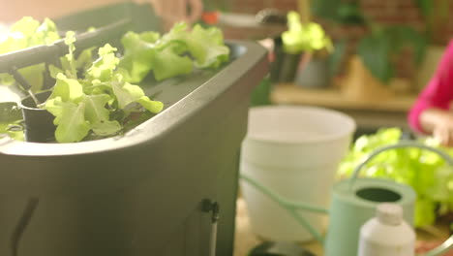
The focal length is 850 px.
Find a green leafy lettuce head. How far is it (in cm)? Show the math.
Location: (304, 36)
Edge pixels: (286, 30), (331, 46)
Size in pixels = sqrt((331 - 286)^2 + (46 - 30)^2) = 48 px
Real size ≈ 13.6 cm
Distance from the camera = focal length * real size / size in pixels = 850 * 13.6 / 48 = 240.8 cm
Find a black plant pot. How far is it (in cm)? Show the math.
Location: (37, 119)
Edge pixels: (31, 97), (42, 142)
Size in pixels = sqrt((42 - 31)^2 + (142 - 97)^2) = 46 px
Real size ≈ 6.3 cm
Distance from the camera = focal length * real size / size in pixels = 850 * 6.3 / 46 = 116.4 cm
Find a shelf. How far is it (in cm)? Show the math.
Location: (339, 99)
Edge pixels: (271, 95), (410, 105)
Size in pixels = sqrt((410 - 271)^2 + (105 - 95)^2) = 139 px
Real size ≈ 54.1 cm
Distance from the camera = focal length * real size / size in pixels = 850 * 54.1 / 139 = 330.8 cm
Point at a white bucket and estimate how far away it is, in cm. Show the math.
Location: (291, 165)
Edge pixels: (269, 239), (310, 107)
Size in pixels = sqrt((310 - 269)^2 + (239 - 107)^2) = 138 px
Real size ≈ 25.7 cm
Distance from the camera = focal length * real size / size in pixels = 850 * 25.7 / 138 = 158.3 cm
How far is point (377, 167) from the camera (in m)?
1.631
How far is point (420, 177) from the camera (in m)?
1.624
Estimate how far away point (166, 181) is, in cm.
118.2
